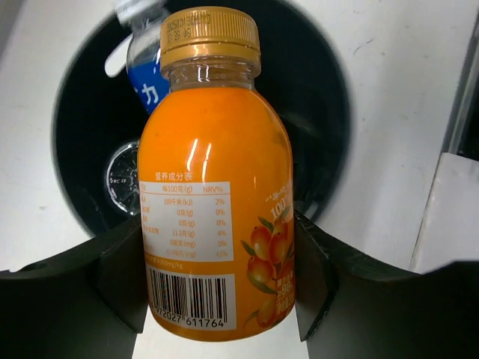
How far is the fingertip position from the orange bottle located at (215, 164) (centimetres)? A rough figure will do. Roughly 6 cm.
